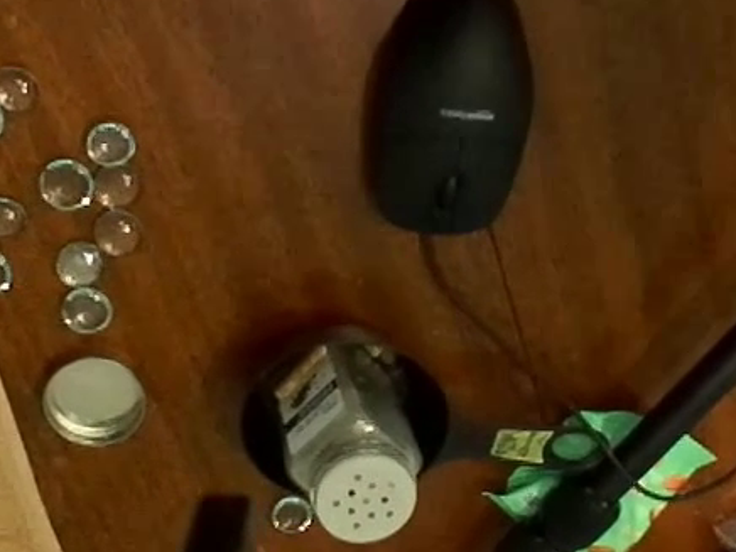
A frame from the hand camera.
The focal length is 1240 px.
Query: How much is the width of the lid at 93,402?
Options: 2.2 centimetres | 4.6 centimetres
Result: 4.6 centimetres
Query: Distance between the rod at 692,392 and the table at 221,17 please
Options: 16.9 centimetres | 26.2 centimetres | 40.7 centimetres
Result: 26.2 centimetres
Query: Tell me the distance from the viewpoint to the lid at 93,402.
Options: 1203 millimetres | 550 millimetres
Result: 550 millimetres
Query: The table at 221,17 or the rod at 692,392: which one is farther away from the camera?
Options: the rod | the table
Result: the rod
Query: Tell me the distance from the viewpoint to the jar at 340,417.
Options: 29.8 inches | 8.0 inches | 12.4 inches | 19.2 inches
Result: 19.2 inches
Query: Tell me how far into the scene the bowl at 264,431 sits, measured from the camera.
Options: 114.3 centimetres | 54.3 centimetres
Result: 54.3 centimetres
